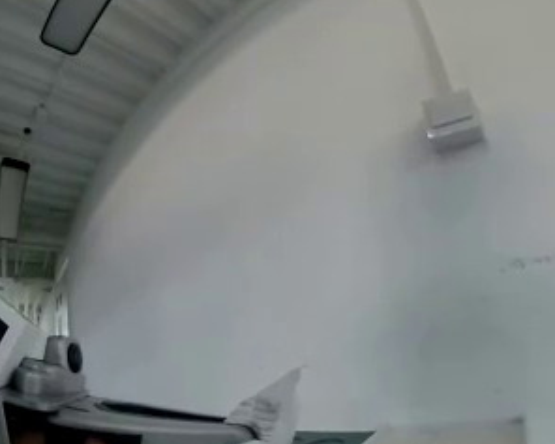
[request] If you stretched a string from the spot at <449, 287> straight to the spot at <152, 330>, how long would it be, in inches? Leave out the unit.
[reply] 40.3
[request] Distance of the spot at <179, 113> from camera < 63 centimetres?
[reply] no
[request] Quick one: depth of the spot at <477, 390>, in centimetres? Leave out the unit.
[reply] 28.5
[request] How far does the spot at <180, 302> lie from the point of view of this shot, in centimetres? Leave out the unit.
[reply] 91.1
